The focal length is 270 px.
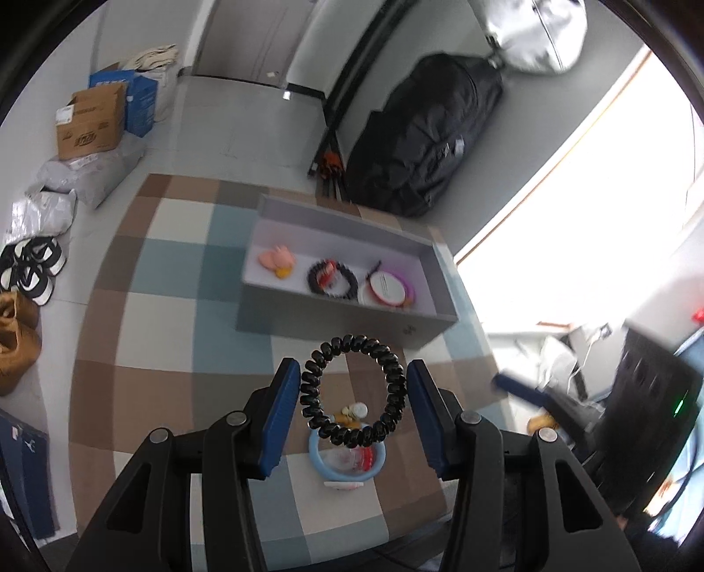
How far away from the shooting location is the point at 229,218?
261 mm

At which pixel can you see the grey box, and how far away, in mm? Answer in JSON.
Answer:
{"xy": [347, 326], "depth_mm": 212}

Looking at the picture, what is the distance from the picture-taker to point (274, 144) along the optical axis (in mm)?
1176

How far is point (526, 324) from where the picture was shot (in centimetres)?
106.7

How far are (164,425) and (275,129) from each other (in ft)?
5.198

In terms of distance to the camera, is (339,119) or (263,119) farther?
(263,119)

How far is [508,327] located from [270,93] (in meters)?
2.302

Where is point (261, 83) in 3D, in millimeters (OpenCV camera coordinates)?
(-781, -1874, 1695)

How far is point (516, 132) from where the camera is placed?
14.56 inches

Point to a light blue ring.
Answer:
[347, 457]

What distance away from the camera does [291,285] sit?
25.0cm

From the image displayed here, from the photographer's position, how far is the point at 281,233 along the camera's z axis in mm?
248

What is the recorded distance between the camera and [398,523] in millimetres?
161

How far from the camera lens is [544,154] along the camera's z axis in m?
0.327

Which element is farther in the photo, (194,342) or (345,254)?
(345,254)

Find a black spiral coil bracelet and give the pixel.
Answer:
[352,389]

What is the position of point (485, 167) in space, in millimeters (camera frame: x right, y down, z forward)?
(269, -266, 451)

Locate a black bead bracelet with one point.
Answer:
(332,279)

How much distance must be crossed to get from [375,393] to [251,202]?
247 mm

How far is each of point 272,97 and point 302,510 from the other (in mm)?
2306

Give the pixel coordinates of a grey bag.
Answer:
[535,35]

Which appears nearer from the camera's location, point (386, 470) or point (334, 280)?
point (386, 470)

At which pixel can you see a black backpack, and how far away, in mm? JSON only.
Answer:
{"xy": [422, 141], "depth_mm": 445}
